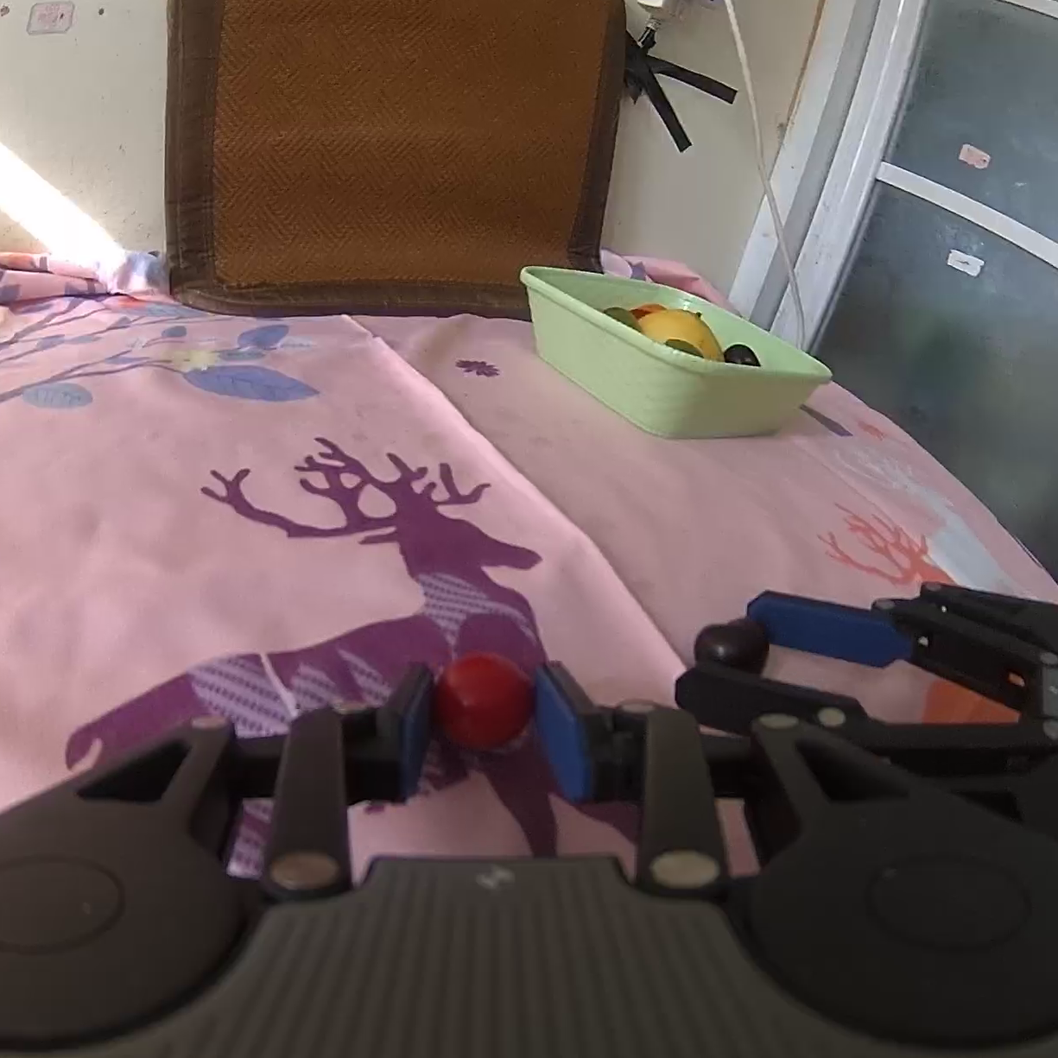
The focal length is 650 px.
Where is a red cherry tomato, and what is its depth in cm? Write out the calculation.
Location: (481, 705)
Endpoints: (447, 736), (517, 666)
Apparent size = sqrt((517 - 447)^2 + (736 - 666)^2) = 99 px
Actual size ≈ 2.3 cm
Depth = focal length * actual size / apparent size = 650 * 2.3 / 99 = 15.1 cm
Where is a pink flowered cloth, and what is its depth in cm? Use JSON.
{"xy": [79, 517], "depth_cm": 19.0}
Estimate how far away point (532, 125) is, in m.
0.473
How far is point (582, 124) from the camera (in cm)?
48.9
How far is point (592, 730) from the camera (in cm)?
11.0
